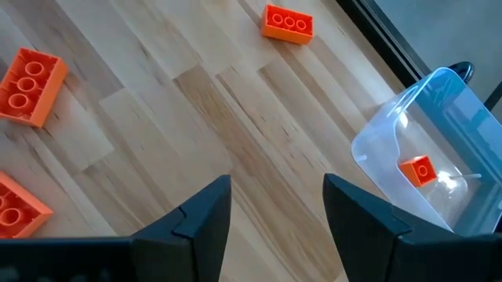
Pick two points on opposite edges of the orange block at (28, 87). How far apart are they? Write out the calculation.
Real size ≈ 6.5 cm
Edge pixels: (14, 120), (44, 53)
Size in the image = √((44 - 14)² + (120 - 53)²) = 73 px
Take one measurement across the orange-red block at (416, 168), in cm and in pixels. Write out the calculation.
Real size ≈ 3.6 cm
Edge pixels: (413, 159), (423, 185)
Size in the image = √((423 - 413)² + (185 - 159)²) = 28 px
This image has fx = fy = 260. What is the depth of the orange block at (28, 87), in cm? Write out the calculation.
Depth = focal length · real size / size in the image = 260 · 6.5 / 73 = 23.2 cm
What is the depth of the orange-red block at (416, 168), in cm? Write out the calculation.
Depth = focal length · real size / size in the image = 260 · 3.6 / 28 = 33.4 cm
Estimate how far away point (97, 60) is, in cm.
25.9
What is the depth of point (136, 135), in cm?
25.4
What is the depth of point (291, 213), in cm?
28.4
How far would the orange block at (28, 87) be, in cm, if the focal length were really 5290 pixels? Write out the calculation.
Depth = focal length · real size / size in the image = 5290 · 6.5 / 73 = 471.0 cm
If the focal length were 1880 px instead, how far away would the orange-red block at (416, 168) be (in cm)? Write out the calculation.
Depth = focal length · real size / size in the image = 1880 · 3.6 / 28 = 241.7 cm
